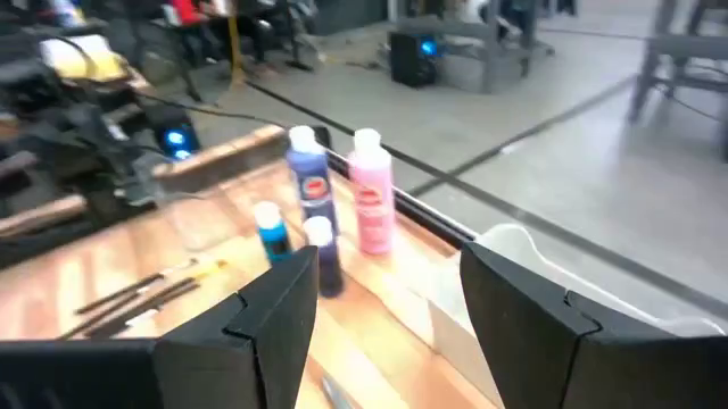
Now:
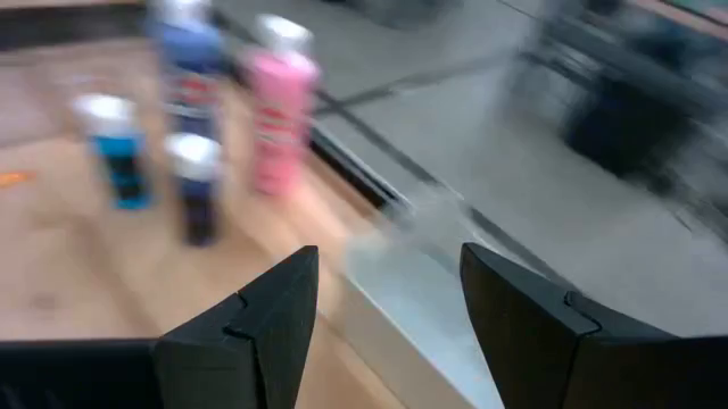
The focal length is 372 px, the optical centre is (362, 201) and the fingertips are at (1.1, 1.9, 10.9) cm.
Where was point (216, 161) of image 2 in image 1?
[333, 234]
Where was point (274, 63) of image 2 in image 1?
[362, 160]
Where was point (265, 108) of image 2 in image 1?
[361, 191]
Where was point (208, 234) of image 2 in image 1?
[337, 288]
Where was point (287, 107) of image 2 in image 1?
[377, 187]
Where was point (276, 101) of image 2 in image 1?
[368, 185]
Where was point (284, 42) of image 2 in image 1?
[366, 145]
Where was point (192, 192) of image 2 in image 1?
[321, 257]
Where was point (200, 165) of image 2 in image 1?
[323, 236]
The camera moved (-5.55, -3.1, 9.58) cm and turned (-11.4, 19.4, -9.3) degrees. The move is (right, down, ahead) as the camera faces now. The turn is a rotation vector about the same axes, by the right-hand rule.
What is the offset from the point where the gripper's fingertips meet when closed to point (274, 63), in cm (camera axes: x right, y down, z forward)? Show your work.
Same point in image 1: (362, 160)
Lens distortion: small
Corrected for the turn = (362, 160) rotated by (11.4, -19.4, 9.3) degrees = (242, 67)
Parallax in x = 242 - 274 = -32 px
Pixels from centre = 242 - 362 = -120 px
Depth = (focal length * move right - pixels from centre * move ahead) / parallax = (372 * (-5.55) - (-120) * 9.58) / (-32) = (-2064.6 - (-1149.6)) / (-32) = -915 / (-32) = 28.6 cm
Right of the camera ~ -6.7 cm
Down from the camera ~ -10.8 cm
From the fingertips = (right, down, depth) - fingertips = (-6.7, -10.8, 28.6) - (1.1, 1.9, 10.9) = (-7.8, -12.7, 17.7) cm
Between the fingers? no
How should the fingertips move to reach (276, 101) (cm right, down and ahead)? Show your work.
Same point in image 1: (368, 185)
Lens distortion: small
Corrected for the turn = (368, 185) rotated by (11.4, -19.4, 9.3) degrees = (245, 96)
Parallax in x = 245 - 276 = -31 px
Pixels from centre = 245 - 362 = -117 px
Depth = (focal length * move right - pixels from centre * move ahead) / parallax = (372 * (-5.55) - (-117) * 9.58) / (-31) = (-2064.6 - (-1120.86)) / (-31) = -943.74 / (-31) = 30.4 cm
Right of the camera = (x - centre x) * depth / focal length = (276 - 362) * 30.4 / 372 = -7.0 cm
Down from the camera = (y - centre y) * depth / focal length = (101 - 201) * 30.4 / 372 = -8.2 cm
From the fingertips = (right, down, depth) - fingertips = (-7.0, -8.2, 30.4) - (1.1, 1.9, 10.9) = (-8.1, -10.1, 19.5) cm
Between the fingers? no
